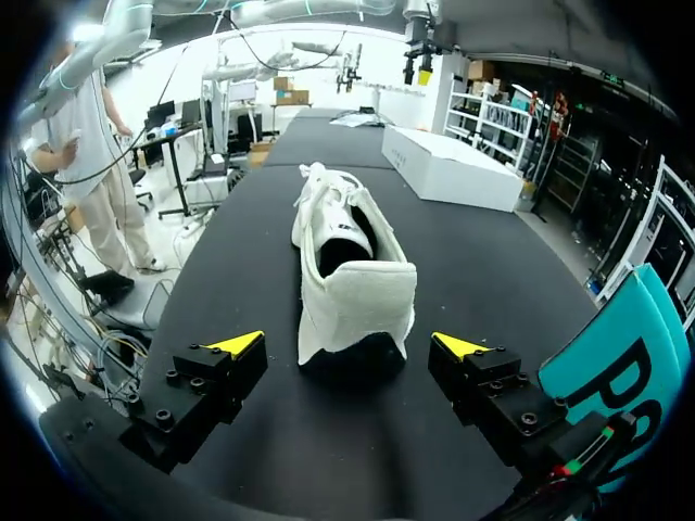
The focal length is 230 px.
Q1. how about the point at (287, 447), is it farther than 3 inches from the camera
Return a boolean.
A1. true

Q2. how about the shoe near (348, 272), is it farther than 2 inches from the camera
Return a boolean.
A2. true

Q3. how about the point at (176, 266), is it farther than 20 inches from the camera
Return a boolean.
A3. true

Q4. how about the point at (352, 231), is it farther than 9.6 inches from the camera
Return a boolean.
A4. false

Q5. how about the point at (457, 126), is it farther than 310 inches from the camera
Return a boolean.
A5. false

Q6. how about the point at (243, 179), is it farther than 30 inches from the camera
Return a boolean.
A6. false

